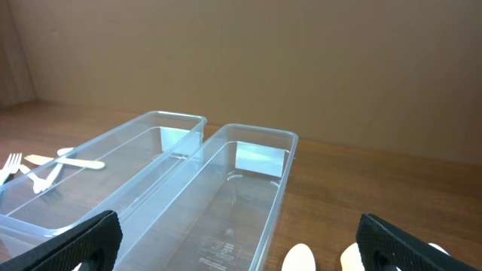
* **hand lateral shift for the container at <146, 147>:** Left 19.1cm
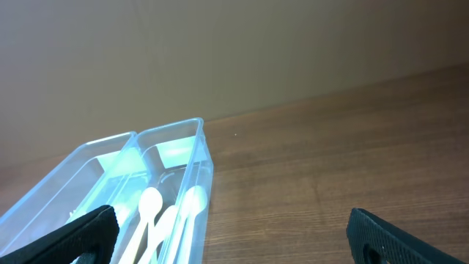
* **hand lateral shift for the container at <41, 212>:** Left 29.8cm
